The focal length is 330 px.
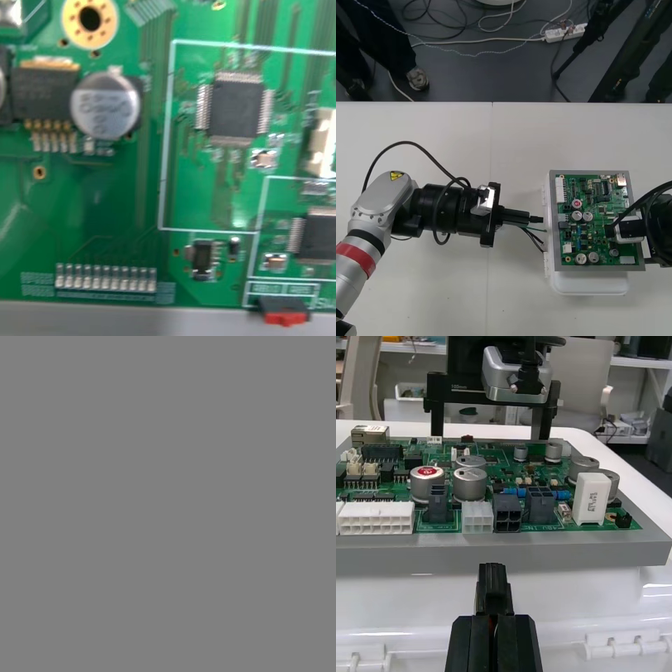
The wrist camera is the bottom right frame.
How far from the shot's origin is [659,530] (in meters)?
0.17

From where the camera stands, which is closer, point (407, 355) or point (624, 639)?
point (624, 639)

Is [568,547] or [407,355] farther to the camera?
[407,355]

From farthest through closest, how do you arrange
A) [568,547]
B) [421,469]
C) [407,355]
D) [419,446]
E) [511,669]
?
[407,355]
[419,446]
[421,469]
[568,547]
[511,669]

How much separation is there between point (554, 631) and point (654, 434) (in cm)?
290.8

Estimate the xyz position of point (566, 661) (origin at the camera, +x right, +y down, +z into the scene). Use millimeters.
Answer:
(35, 89, 191)

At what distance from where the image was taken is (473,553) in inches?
5.88

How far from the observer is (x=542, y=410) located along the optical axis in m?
0.29

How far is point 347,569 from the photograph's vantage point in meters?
0.15

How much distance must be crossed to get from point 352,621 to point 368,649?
0.062 feet

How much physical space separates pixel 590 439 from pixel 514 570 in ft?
2.43

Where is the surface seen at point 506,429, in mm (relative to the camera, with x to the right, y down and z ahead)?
(8, -197, 841)

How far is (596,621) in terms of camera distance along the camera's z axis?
0.18 metres

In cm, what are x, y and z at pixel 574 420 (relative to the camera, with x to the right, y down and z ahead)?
(46.3, -55.2, 209.4)

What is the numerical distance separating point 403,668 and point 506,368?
0.18 metres

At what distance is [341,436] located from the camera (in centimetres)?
71.8

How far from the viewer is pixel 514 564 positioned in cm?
15.6

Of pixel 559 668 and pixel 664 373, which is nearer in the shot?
pixel 559 668

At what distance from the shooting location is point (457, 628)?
0.350 ft

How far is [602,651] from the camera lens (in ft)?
0.59

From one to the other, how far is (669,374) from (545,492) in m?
3.11

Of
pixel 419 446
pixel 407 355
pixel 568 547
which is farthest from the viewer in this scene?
pixel 407 355

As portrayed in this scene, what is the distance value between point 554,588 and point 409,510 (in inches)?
3.24
